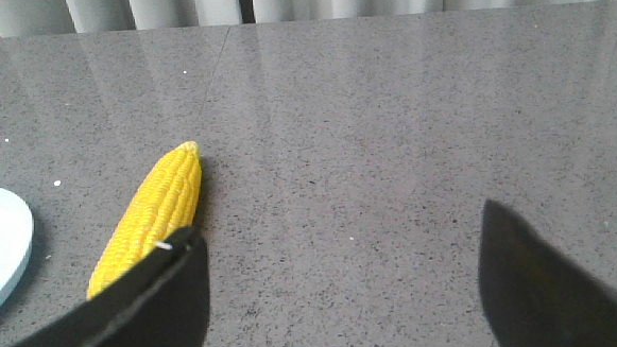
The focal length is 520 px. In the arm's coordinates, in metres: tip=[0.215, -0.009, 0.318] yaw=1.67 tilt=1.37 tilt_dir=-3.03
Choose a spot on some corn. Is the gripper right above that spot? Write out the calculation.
Corn: pixel (150, 217)
Where the gripper would land: below the picture
Offset right in the picture ≈ -0.148 m
Offset up in the picture ≈ 0.191 m
Picture right, in the arm's axes = (cos(yaw), sin(yaw)) = (cos(1.67), sin(1.67)) = (-0.099, 0.995)
Picture up, in the arm's axes = (-sin(yaw), cos(yaw)) = (-0.995, -0.099)
Move = offset right × picture right + offset up × picture up = -0.148 × (-0.099, 0.995) + 0.191 × (-0.995, -0.099) = (-0.175, -0.166) m
Goal = tip + move = (0.215, -0.009) + (-0.175, -0.166) = (0.040, -0.175) m
Length of the move = √((-0.175)² + (-0.166)²) = 0.241 m
Lined up (within 0.02 m)? 0.241 ≥ 0.02, so no
